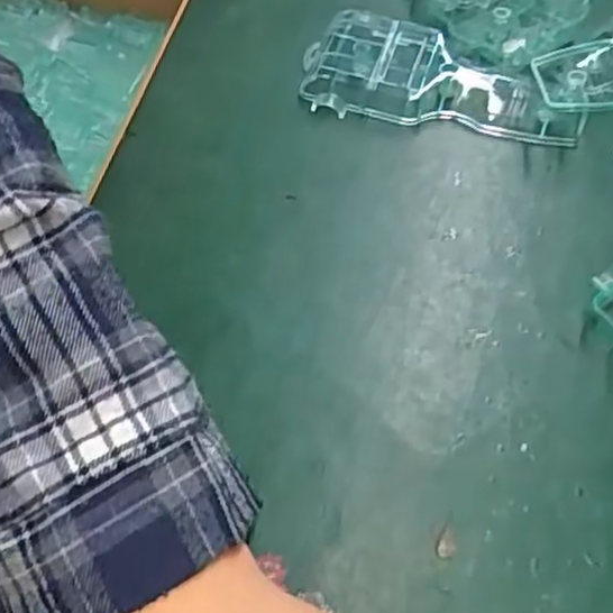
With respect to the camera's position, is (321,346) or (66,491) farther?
(321,346)

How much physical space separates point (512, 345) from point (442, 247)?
48 mm

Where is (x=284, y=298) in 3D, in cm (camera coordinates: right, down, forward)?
(-0.8, -0.3, 29.8)

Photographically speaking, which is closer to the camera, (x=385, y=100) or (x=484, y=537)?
(x=484, y=537)

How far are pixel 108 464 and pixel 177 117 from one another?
0.185m

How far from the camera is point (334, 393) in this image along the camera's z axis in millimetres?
283

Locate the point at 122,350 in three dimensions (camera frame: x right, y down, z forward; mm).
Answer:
(-52, 13, 221)

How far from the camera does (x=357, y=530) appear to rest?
0.264 metres

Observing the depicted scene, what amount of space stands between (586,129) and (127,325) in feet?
0.744

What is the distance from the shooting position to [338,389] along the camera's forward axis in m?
0.283

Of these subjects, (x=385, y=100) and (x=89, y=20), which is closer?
(x=385, y=100)

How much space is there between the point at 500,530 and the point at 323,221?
13.5cm

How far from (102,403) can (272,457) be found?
0.251ft

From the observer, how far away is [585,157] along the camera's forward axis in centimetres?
34.0

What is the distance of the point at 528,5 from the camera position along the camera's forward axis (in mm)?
370

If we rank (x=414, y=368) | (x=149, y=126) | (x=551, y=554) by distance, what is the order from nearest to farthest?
(x=551, y=554)
(x=414, y=368)
(x=149, y=126)

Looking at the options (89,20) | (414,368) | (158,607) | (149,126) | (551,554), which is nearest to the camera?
(158,607)

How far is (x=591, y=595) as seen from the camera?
10.04 inches

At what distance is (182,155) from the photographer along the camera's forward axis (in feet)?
1.091

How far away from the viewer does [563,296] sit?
0.306 metres

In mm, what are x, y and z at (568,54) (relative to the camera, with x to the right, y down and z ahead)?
(117, -113, 343)

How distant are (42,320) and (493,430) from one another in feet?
0.520

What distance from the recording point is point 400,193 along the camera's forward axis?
326 millimetres
